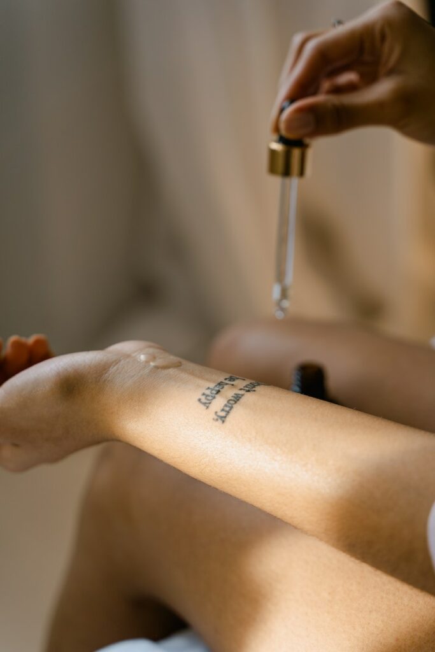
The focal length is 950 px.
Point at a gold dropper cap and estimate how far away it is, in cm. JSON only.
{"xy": [288, 157], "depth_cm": 40.8}
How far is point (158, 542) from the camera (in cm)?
36.6
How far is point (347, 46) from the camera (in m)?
0.415
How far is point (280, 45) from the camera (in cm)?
59.0
